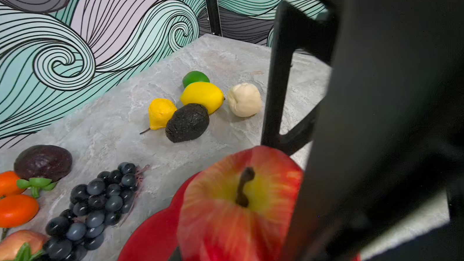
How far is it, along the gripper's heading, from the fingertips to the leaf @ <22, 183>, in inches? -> 6.3 inches forward.
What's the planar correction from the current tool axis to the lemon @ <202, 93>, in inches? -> It's 4.0 inches left and 1.9 inches down.
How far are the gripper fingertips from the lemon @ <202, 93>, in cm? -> About 32.9 centimetres from the lemon @ <202, 93>.
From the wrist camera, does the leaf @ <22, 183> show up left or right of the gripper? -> Left for the leaf @ <22, 183>.
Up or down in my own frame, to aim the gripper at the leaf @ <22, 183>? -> Move the gripper down.
